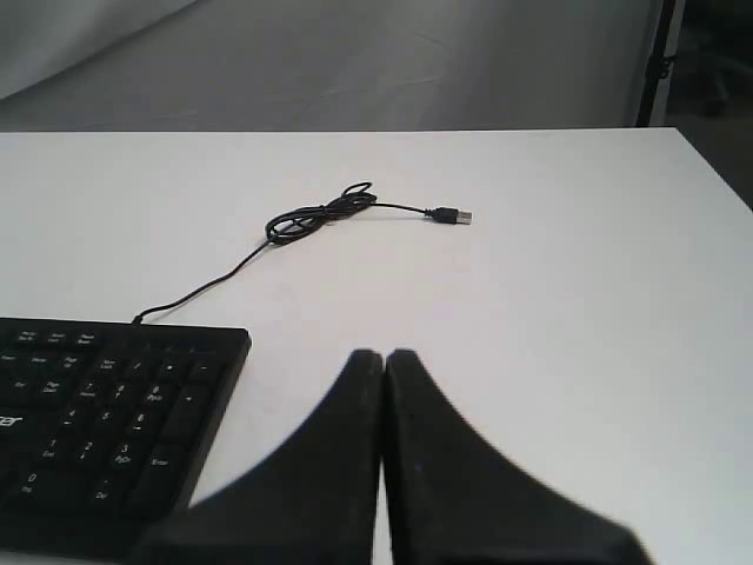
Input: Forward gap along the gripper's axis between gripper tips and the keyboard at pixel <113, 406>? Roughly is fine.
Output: 15 centimetres
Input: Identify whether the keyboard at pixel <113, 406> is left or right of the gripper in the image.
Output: left
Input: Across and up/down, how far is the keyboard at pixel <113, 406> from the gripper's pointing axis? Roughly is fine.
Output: 13 centimetres left, 10 centimetres down
